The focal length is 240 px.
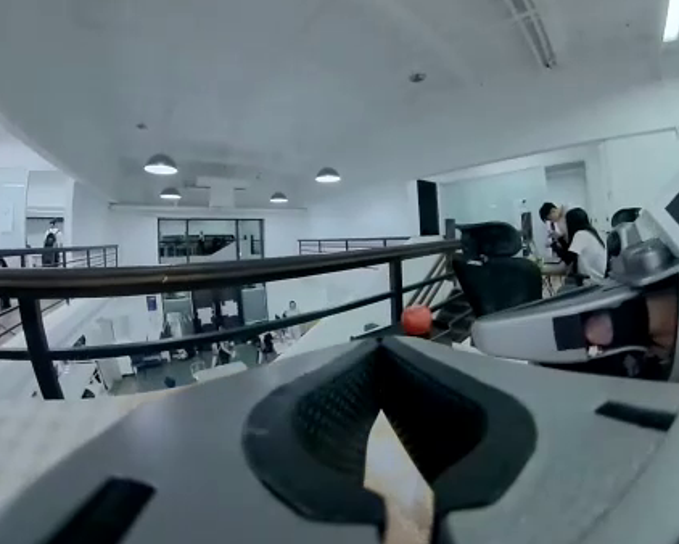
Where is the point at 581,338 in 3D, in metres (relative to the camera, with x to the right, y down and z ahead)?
(0.118, 0.041, 0.089)

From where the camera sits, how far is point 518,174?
12.804ft

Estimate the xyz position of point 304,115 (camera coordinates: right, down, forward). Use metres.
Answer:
(-0.716, -2.836, 3.883)

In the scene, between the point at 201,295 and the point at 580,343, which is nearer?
the point at 580,343

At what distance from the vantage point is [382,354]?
0.107 meters

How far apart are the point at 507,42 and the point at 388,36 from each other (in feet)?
5.688

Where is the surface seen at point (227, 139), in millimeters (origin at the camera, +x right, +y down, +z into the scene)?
(-2384, -2603, 4360)

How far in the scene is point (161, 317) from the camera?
619.3cm

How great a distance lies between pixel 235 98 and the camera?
322.4cm

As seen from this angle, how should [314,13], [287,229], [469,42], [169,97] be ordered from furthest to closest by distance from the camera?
[287,229] > [169,97] > [469,42] > [314,13]

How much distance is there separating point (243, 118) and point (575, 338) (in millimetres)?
4979

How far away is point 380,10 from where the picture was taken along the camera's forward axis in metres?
1.744

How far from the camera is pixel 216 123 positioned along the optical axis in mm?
3783

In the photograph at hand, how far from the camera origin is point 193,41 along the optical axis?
6.402 feet

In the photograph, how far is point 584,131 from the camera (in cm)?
200.1

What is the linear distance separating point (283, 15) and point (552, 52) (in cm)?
358.5

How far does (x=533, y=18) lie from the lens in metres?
1.228

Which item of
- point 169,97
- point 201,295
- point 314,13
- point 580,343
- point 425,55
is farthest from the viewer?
point 201,295

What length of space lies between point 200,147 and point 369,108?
3.641m

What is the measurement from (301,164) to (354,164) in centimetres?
133.1

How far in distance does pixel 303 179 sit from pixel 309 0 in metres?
4.138

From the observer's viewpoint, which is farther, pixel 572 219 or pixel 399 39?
pixel 399 39

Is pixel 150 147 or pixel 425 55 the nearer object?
pixel 425 55
